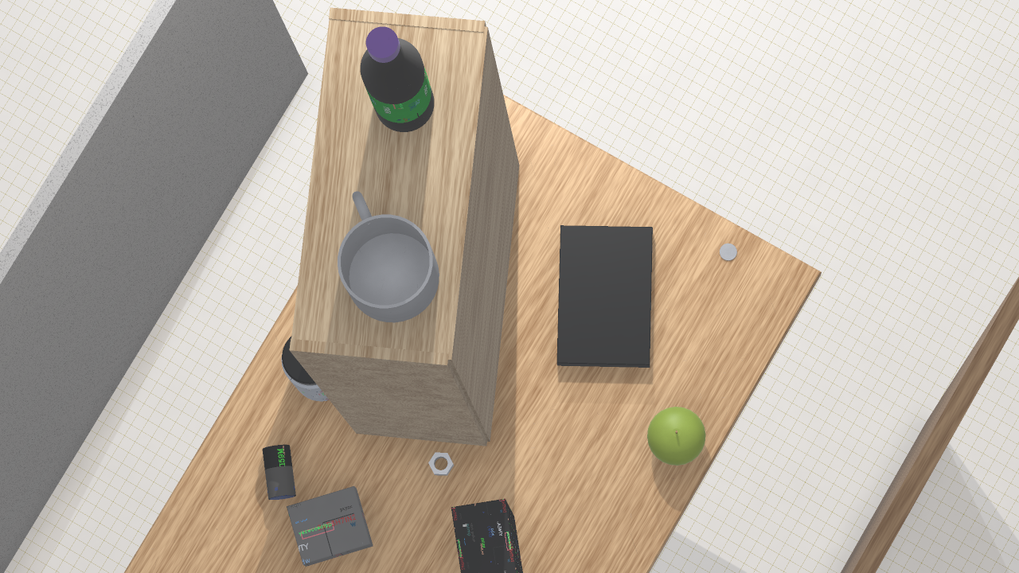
How far from the camera would you say the coin located at (728, 251) is?
3.51 metres
Estimate the camera's range to the box located at (329, 526).
3.45 metres
Is the point at (905, 217) located more distant from the camera compared to the battery located at (279, 472)?
yep
